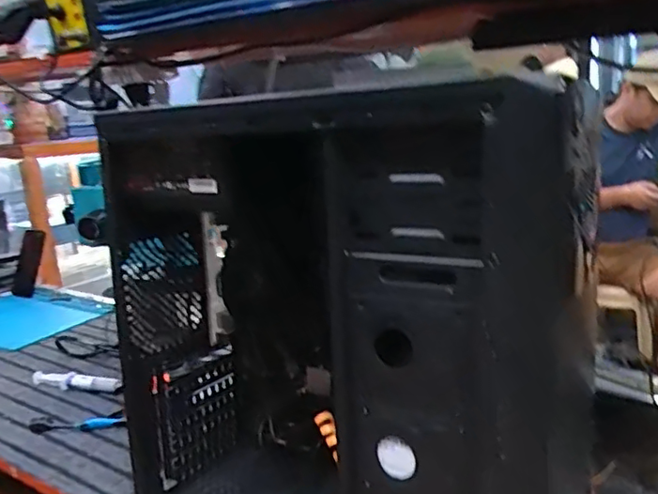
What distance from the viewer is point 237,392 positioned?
29.47 inches

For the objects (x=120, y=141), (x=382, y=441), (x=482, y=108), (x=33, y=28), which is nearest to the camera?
(x=482, y=108)

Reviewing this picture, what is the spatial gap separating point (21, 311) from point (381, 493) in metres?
1.220

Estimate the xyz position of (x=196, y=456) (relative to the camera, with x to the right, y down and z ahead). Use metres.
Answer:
(-0.152, 0.241, 0.672)

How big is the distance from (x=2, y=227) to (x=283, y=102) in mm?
1448

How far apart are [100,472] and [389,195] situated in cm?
55.6

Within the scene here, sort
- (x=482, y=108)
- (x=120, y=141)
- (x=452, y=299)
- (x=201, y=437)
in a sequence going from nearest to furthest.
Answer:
(x=482, y=108)
(x=452, y=299)
(x=120, y=141)
(x=201, y=437)

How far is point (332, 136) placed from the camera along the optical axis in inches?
16.09

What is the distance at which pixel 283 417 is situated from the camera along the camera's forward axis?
0.671 metres

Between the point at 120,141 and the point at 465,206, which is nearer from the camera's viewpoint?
the point at 465,206

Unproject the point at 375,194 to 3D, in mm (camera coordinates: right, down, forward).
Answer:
(33, -36, 403)

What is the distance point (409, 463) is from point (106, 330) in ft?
3.167

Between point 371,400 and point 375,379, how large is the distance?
0.71 inches

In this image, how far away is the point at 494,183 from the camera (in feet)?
1.167

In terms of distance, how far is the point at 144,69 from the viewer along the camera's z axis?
2.734ft

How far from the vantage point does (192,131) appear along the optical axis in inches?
18.33

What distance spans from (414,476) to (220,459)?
35.1 cm

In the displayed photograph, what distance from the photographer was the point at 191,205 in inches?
21.51

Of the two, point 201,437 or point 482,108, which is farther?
point 201,437

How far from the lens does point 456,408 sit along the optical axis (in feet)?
1.291

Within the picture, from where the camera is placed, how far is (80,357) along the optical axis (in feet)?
3.538

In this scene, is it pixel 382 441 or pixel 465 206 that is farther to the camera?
pixel 382 441

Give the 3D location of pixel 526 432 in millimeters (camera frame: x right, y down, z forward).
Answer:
(124, 116, 360)
